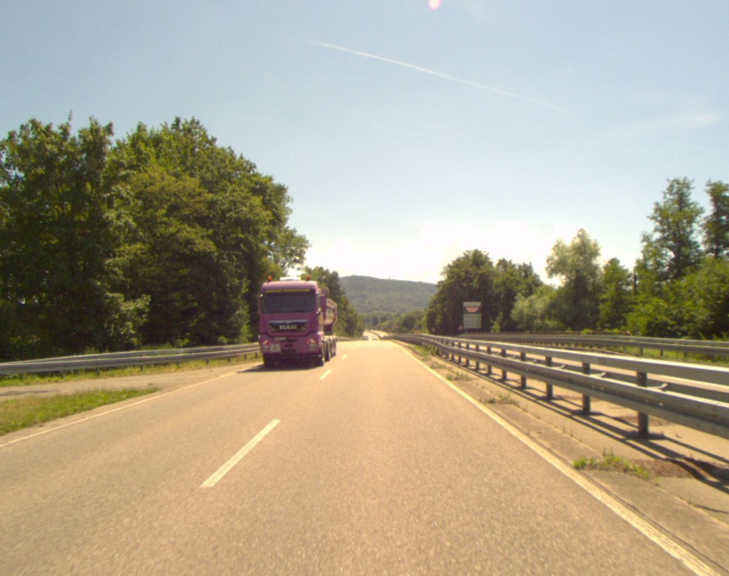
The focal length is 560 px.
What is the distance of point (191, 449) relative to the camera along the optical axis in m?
7.83

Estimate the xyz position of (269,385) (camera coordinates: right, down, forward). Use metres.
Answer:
(-2.83, 2.94, 16.53)

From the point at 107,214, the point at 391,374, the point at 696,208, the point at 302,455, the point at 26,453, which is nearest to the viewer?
the point at 302,455

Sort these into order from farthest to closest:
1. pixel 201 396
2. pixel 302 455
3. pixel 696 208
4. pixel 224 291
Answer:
pixel 696 208, pixel 224 291, pixel 201 396, pixel 302 455

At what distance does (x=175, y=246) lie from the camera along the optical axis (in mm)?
29723

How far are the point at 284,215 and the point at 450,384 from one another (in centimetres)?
2820

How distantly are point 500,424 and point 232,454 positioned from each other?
14.7 ft

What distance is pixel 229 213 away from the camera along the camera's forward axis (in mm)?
35679

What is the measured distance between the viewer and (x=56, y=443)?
859cm

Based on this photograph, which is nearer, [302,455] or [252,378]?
[302,455]

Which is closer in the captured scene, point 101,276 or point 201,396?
point 201,396

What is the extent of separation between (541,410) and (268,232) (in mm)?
35415

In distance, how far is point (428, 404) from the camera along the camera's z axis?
11747mm

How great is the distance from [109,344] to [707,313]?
28381mm

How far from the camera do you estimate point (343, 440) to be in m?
8.10

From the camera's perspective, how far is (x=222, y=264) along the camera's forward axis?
31.9 metres

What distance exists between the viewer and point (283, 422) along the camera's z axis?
9895mm

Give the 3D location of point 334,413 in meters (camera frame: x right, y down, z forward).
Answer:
(-0.61, 2.47, 10.78)

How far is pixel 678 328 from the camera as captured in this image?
1258 inches

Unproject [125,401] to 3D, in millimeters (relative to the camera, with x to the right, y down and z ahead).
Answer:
(-5791, 2782, 13394)

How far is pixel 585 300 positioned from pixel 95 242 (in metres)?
65.1

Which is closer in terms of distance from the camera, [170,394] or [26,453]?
[26,453]

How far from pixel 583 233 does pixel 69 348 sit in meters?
71.9
